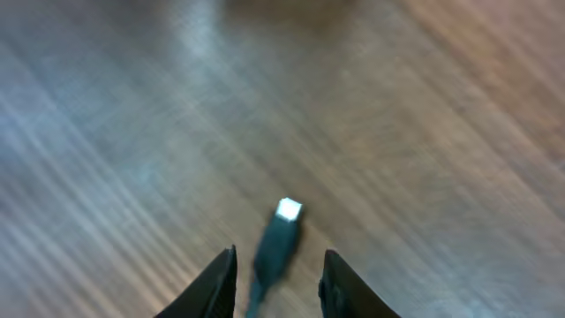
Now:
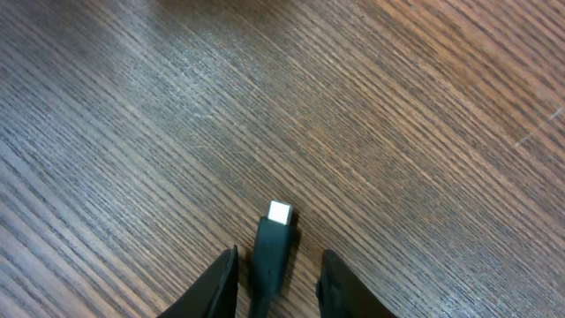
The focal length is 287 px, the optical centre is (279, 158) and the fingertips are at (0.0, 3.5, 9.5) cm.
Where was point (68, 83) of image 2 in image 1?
[136, 79]
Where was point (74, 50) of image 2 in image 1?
[143, 49]
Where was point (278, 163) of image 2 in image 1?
[322, 167]
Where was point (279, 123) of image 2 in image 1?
[327, 130]
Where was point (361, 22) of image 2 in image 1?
[415, 40]
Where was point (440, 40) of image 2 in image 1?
[490, 62]
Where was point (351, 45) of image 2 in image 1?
[403, 62]
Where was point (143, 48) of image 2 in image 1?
[206, 51]
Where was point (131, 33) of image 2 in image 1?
[196, 36]
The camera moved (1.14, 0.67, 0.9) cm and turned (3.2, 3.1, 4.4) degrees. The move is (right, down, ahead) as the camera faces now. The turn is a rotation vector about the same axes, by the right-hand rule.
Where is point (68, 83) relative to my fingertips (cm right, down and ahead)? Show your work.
Match in image 1: (136, 79)
Lens distortion: small
With the camera's turn undone = (136, 79) rotated by (-3.2, -3.1, -4.4) degrees = (113, 106)
Parallax in x = 113 - 68 = 45 px
Pixels from centre = 113 - 279 = -166 px
Depth = (focal length × move right - pixels from centre × move ahead) / parallax = (287 × 1.14 - (-166) × 0.9) / 45 = (327.18 - (-149.4)) / 45 = 476.58 / 45 = 10.6 cm
Right of the camera = (x - centre x) × depth / focal length = (68 - 279) × 10.6 / 287 = -7.8 cm
Down from the camera = (y - centre y) × depth / focal length = (83 - 158) × 10.6 / 287 = -2.8 cm
Offset = (right, down, depth) - fingertips = (-7.8, -2.8, 10.6) - (0.0, 3.5, 9.5) = (-7.8, -6.3, 1.1) cm
Between the fingers? no
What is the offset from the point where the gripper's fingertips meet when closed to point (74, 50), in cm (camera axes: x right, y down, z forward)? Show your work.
Match in image 1: (143, 49)
Lens distortion: small
With the camera's turn undone = (143, 49) rotated by (-3.2, -3.1, -4.4) degrees = (119, 76)
Parallax in x = 119 - 74 = 45 px
Pixels from centre = 119 - 279 = -160 px
Depth = (focal length × move right - pixels from centre × move ahead) / parallax = (287 × 1.14 - (-160) × 0.9) / 45 = (327.18 - (-144)) / 45 = 471.18 / 45 = 10.5 cm
Right of the camera = (x - centre x) × depth / focal length = (74 - 279) × 10.5 / 287 = -7.5 cm
Down from the camera = (y - centre y) × depth / focal length = (50 - 158) × 10.5 / 287 = -4.0 cm
Offset = (right, down, depth) - fingertips = (-7.5, -4.0, 10.5) - (0.0, 3.5, 9.5) = (-7.5, -7.5, 1.0) cm
Between the fingers? no
